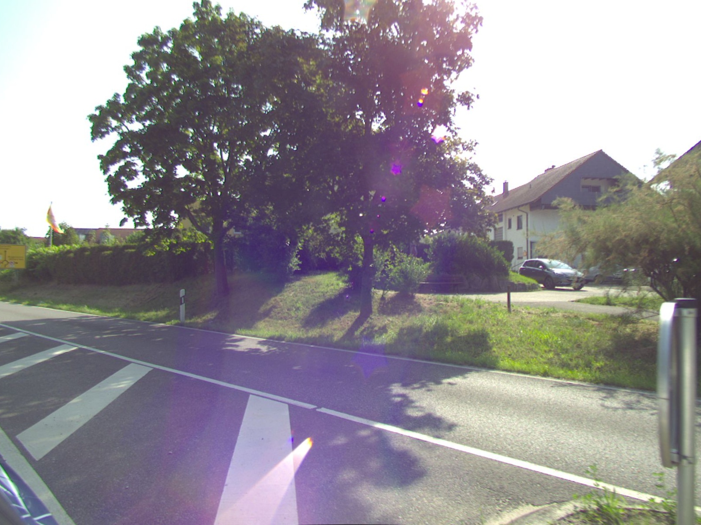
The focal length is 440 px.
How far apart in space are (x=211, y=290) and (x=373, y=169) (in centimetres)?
1009

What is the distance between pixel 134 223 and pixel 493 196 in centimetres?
1386

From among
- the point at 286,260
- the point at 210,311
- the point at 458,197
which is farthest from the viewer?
the point at 286,260

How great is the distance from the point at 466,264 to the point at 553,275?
15.7 feet

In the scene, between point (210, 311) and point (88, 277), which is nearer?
point (210, 311)

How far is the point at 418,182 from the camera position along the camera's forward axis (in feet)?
39.7

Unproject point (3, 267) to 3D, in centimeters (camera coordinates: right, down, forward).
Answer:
(-2500, 38, 3172)

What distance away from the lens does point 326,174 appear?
10.9m

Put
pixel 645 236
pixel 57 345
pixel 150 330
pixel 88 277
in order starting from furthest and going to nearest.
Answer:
pixel 88 277, pixel 150 330, pixel 57 345, pixel 645 236

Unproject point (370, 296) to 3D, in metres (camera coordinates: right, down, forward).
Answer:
(0.56, 0.91, 12.00)

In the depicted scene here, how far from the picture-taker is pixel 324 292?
48.6ft

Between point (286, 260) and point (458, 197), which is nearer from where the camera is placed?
point (458, 197)

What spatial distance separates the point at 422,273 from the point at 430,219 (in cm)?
284

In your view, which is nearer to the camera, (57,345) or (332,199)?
(57,345)

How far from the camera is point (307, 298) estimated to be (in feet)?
47.1

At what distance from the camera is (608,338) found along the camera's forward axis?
808 cm

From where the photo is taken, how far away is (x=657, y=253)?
297 inches

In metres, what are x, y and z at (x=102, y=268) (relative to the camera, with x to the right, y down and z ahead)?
(-13.92, 0.32, 24.66)

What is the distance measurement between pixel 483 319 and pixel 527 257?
31528 mm

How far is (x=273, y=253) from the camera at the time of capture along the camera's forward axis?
54.2 ft

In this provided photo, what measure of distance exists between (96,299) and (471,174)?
66.4ft

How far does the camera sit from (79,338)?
32.3 feet

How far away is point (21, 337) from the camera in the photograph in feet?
33.4
